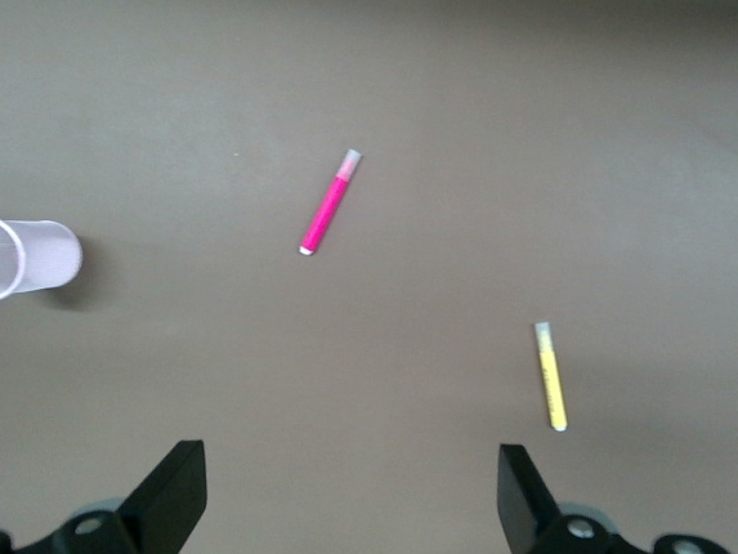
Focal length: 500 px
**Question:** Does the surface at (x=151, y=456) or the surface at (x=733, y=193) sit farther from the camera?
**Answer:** the surface at (x=151, y=456)

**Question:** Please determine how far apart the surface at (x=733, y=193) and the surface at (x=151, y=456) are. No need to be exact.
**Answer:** 77 cm

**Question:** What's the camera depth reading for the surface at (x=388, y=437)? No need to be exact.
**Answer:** 61 cm

